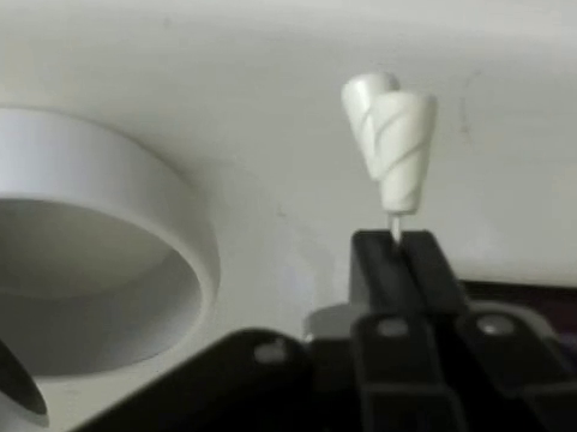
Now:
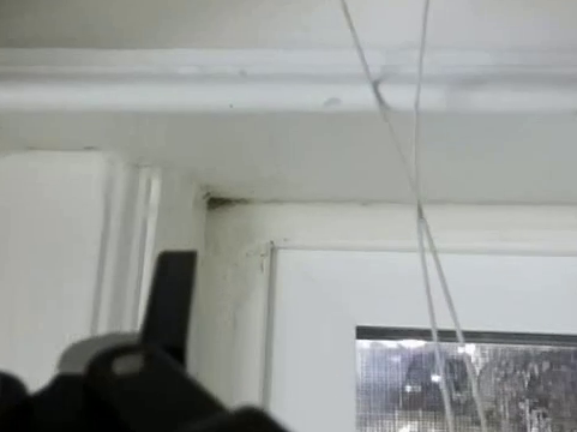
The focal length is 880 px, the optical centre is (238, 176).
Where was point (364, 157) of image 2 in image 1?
out of view
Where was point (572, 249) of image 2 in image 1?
out of view
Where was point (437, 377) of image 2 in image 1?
out of view
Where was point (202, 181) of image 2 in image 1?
out of view
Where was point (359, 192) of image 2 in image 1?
out of view
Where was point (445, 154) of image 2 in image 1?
out of view
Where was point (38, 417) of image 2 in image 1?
on the gripper
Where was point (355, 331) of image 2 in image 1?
out of view
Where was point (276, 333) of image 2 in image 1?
out of view
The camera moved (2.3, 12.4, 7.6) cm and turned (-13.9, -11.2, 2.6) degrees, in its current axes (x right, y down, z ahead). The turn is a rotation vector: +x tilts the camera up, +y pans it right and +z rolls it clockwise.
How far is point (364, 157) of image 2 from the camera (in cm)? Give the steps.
Same point in image 1: out of view, so can't triangulate
Depth by eye ≈ 30.7 cm
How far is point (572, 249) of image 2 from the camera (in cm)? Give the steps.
Same point in image 1: out of view, so can't triangulate
Depth by eye ≈ 34.2 cm
